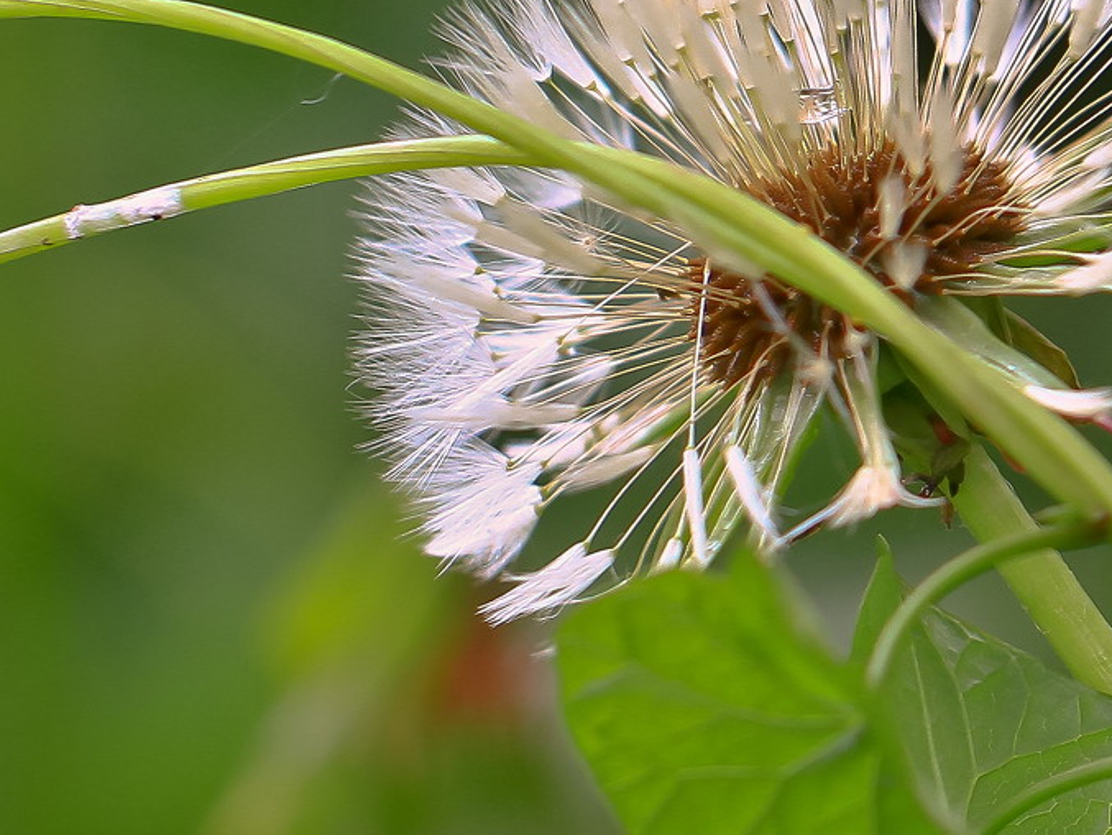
1. Length of the brown flower center at (858, 229) (longest side)?
a. 26 mm
b. 14 mm
c. 49 mm
d. 91 mm
b
2. Where along the depth axis is the white dandelion seed at (841, 132), counting from the camera?
a. 111 mm
b. 214 mm
a
3. Distance of the brown flower center at (858, 229) relative to the white dandelion seed at (841, 132)? Answer in mm.
4 mm.
4. How far off is the brown flower center at (858, 229) from whoever took this picture?
a. 208 mm
b. 395 mm
c. 110 mm
c
